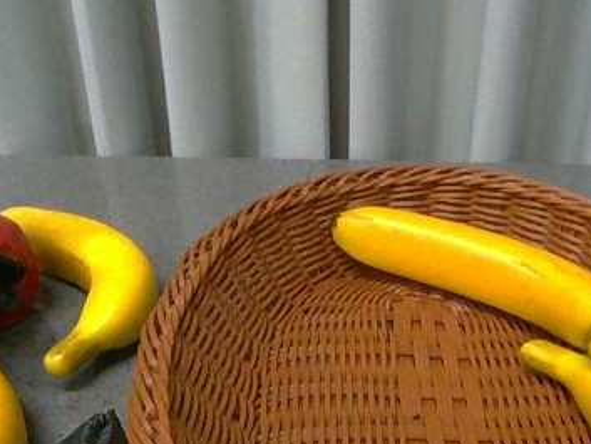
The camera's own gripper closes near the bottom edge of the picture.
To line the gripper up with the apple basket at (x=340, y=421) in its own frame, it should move 0.001m to the right and 0.146m down.
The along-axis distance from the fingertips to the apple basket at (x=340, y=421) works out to 0.160m.
